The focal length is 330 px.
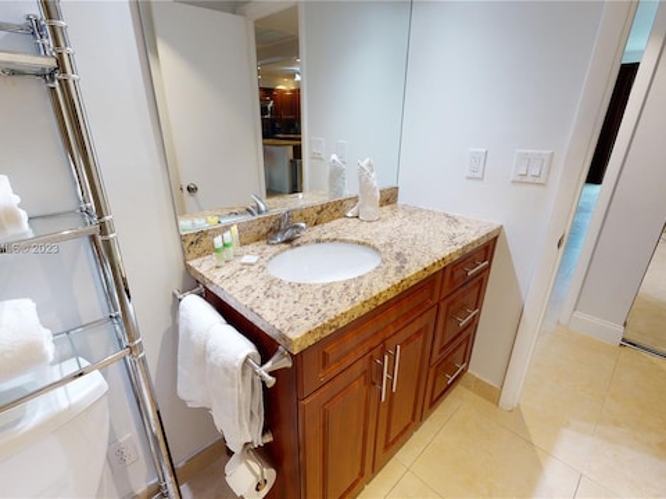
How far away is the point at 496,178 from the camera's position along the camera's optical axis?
1.37m

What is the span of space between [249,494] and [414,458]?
0.79m

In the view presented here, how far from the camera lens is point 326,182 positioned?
1.47 m

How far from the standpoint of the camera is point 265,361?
842mm

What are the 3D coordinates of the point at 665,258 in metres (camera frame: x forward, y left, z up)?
(2.74, -2.71, -0.07)

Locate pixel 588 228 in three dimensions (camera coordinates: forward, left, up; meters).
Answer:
(1.96, -1.50, 0.13)

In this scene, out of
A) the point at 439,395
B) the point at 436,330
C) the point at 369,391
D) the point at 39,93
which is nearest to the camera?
the point at 39,93

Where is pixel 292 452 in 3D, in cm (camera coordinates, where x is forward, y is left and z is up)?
(84, 11, -53)

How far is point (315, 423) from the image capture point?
0.82 m

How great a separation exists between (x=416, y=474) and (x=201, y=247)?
3.98 feet

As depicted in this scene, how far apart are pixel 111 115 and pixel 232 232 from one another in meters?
0.44

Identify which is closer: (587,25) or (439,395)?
(587,25)

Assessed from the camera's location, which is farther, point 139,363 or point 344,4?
point 344,4

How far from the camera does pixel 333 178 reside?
1.46 metres

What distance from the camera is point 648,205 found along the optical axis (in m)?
1.79

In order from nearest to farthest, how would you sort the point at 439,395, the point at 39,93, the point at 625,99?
the point at 39,93
the point at 439,395
the point at 625,99

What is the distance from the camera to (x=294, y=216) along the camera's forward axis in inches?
51.0

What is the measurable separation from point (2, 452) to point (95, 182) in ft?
1.78

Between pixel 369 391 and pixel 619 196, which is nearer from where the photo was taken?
pixel 369 391

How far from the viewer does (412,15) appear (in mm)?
1422

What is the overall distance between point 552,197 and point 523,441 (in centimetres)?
107

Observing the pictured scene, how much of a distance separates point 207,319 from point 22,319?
0.36m

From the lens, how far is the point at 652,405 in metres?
1.66
